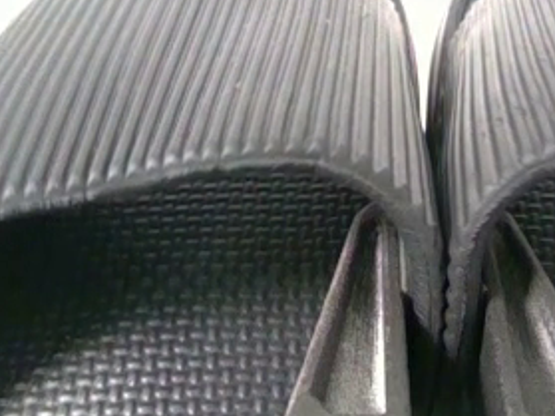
How far is the spot at [22, 321] from where the picture was taken?
1) 7.2 inches
2) 2.5 inches
3) 4.3 inches
3
How far does the spot at [191, 359] sit from the spot at [22, 321]?
1) 4.5 inches
2) 2.2 inches
3) 0.5 inches
4) 1.1 inches
4
At what distance from the camera does the spot at [191, 359] appear?
1) 4.0 inches
2) 28.9 inches
3) 15.0 inches
4) 7.8 inches
1
Estimate, in the real 3D scene, the distance from the spot at [14, 269] to the spot at [199, 351].
1) 3.2 inches
2) 1.3 inches
3) 2.1 inches
4) 0.9 inches
2
Distance of the spot at [261, 351] from the lens?
1) 7.8 inches
2) 15.2 inches
3) 29.7 inches
4) 4.0 inches
4
what depth is the spot at [14, 269] at
1) 4.5 inches
2) 3.0 inches
1
how far away is the spot at [199, 351] from the camera in this shot
1) 2.5 inches
2) 4.1 inches
2
Not the pixel distance, the real one: how far is the spot at [261, 351] from the spot at [243, 235]?
1) 0.1 inches
2) 0.4 inches
3) 0.9 inches
4) 0.2 inches
3
